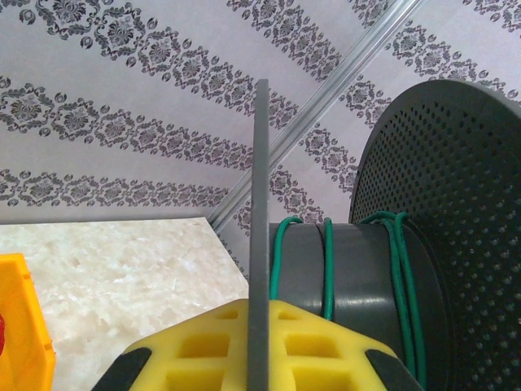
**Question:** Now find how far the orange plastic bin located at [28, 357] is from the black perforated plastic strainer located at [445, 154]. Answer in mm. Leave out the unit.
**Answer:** 433

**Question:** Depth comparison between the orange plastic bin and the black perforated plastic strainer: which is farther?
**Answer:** orange plastic bin

